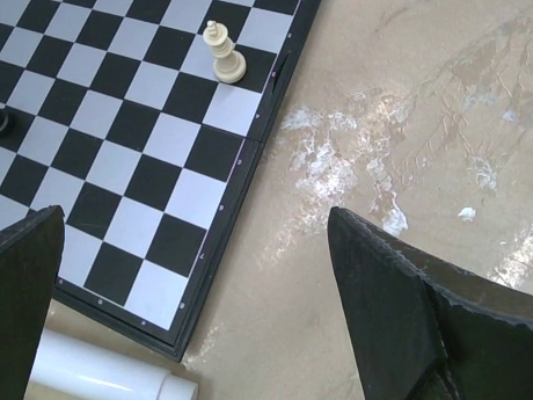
Could a small leftward step, from the camera's view, help line the gripper up with the white tube? yes
Is the white tube inside a full-height crop that spans from the image's right edge to the gripper? no
